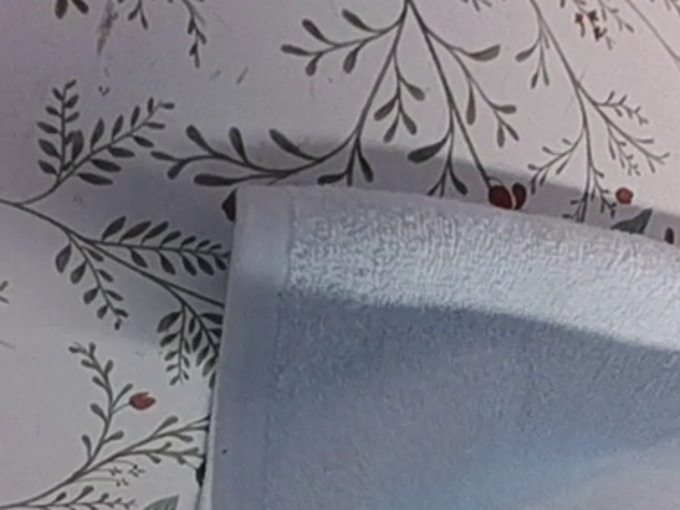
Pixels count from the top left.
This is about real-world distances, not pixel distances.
- Tell me how far it is between the spot at [379, 4] and the spot at [253, 215].
- 6.6 centimetres
- Can you see whether the spot at [379, 4] or the spot at [433, 471] is farther from the camera?
- the spot at [433, 471]
- How far is the spot at [11, 157] from me, looking through this camera?
- 13.3 centimetres
- Compute the norm of the vector from the spot at [433, 471] to the spot at [148, 390].
- 9.2 centimetres
- Calculate the distance from the spot at [11, 157] to the spot at [549, 406].
- 17.6 centimetres
